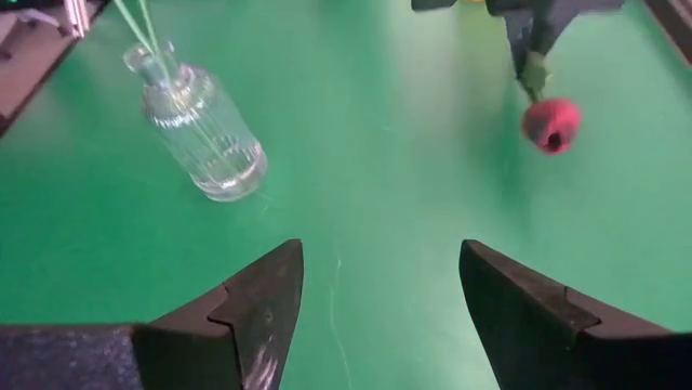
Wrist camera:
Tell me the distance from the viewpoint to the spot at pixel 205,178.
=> 26.9 centimeters
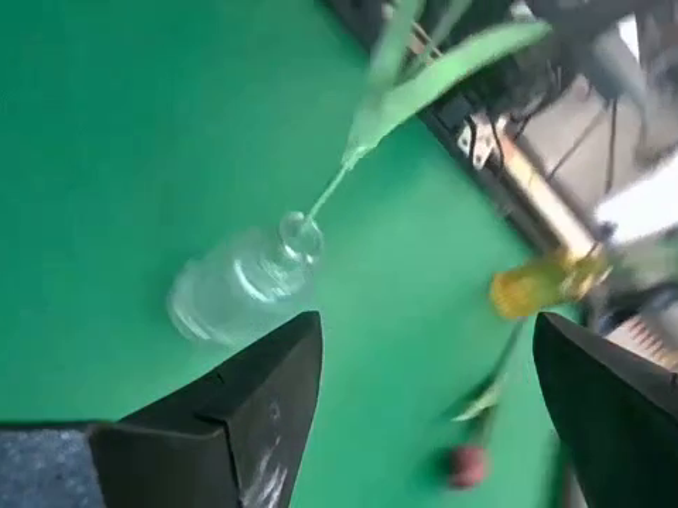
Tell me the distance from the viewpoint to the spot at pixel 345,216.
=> 45.4 centimeters
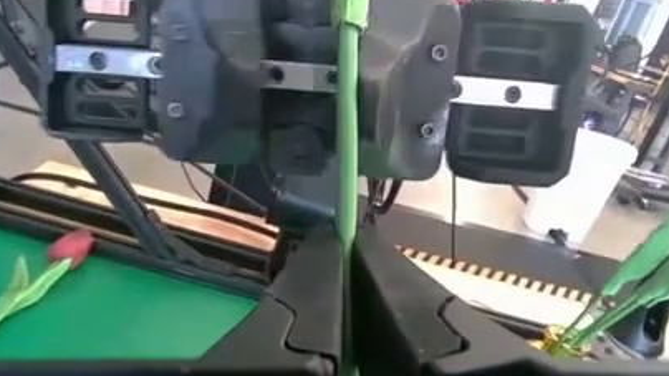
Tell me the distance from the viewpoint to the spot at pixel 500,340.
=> 6.5 centimeters
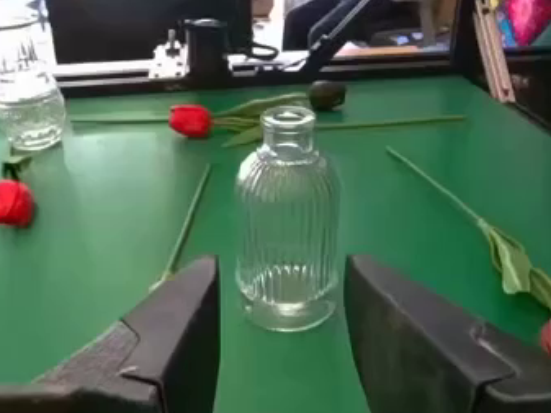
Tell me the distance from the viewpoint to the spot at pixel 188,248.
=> 39.9 centimeters
